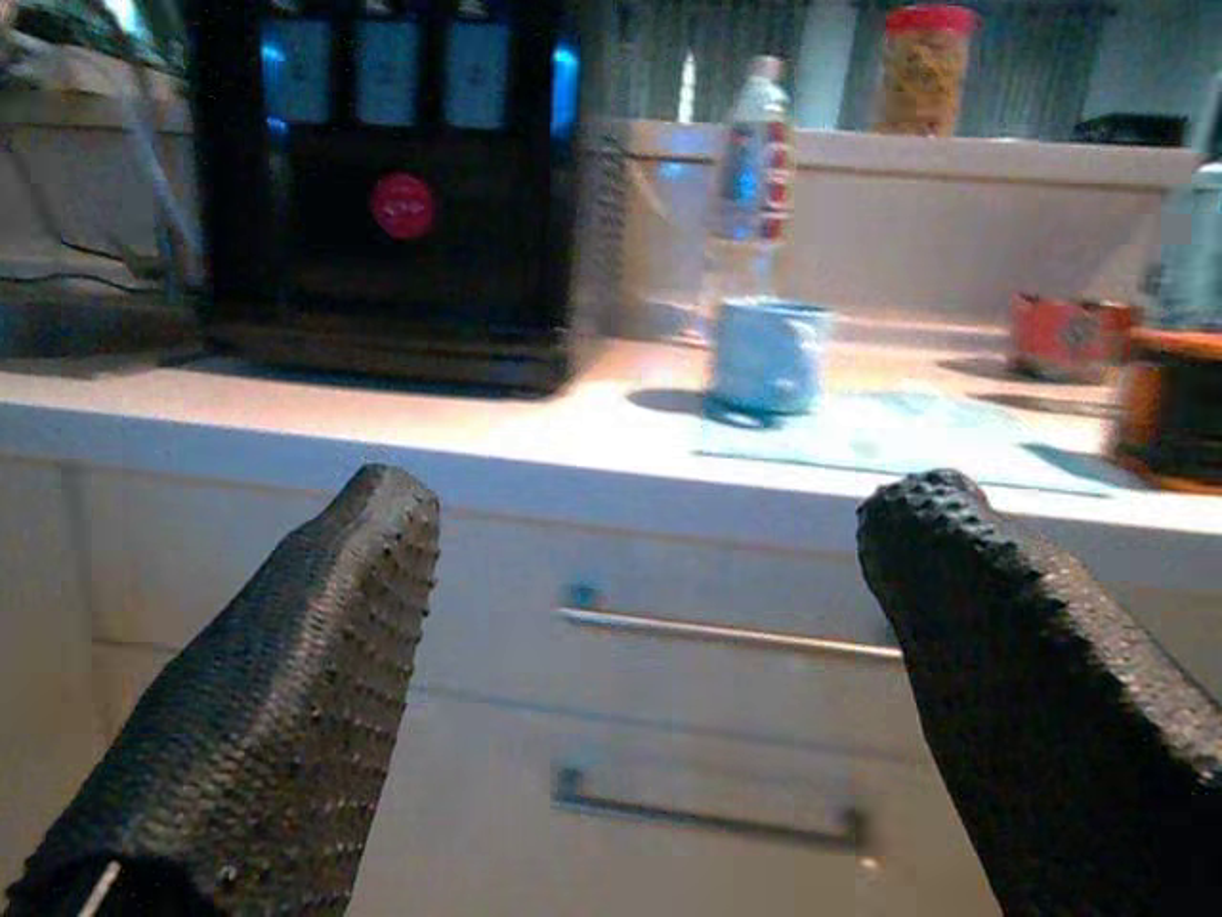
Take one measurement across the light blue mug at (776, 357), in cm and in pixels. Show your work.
Real size ≈ 7.2 cm
Opposite edges: (714, 345), (819, 366)
Size in pixels = sqrt((819 - 714)^2 + (366 - 345)^2) = 107 px
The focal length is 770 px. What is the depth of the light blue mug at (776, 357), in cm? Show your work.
Depth = focal length * real size / size in pixels = 770 * 7.2 / 107 = 51.8 cm
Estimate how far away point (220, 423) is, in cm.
42.2
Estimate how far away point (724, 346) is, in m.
0.525
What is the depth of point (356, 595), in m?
0.074
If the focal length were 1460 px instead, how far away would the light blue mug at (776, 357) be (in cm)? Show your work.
Depth = focal length * real size / size in pixels = 1460 * 7.2 / 107 = 98.2 cm
